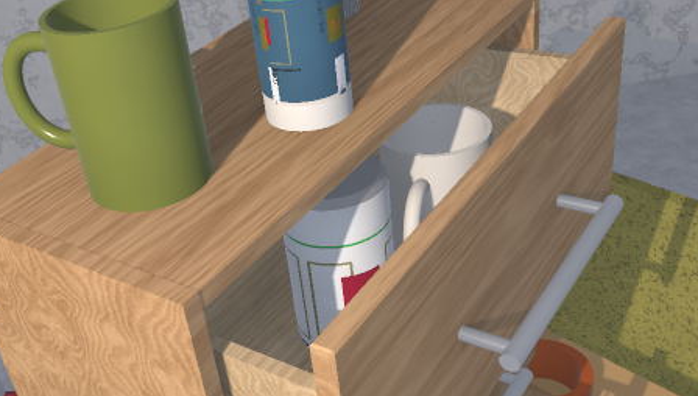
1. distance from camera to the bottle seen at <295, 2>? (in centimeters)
42.4 centimeters
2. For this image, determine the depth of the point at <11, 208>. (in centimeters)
42.4 centimeters
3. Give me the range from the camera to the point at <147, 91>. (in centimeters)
38.0 centimeters
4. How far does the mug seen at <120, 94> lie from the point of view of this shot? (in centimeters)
37.6 centimeters
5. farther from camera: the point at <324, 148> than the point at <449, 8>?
no
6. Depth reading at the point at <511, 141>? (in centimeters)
45.7 centimeters
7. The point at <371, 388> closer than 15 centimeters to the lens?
no
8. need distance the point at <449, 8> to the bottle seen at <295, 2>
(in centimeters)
19.3 centimeters
